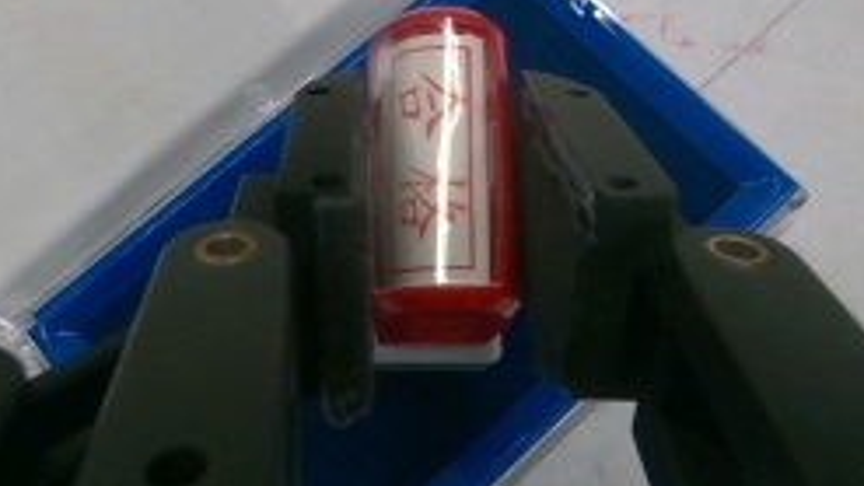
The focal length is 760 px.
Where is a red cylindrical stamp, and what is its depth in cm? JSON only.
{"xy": [442, 166], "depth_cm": 10.4}
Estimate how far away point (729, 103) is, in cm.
17.0
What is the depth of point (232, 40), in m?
0.181
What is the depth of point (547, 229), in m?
0.097
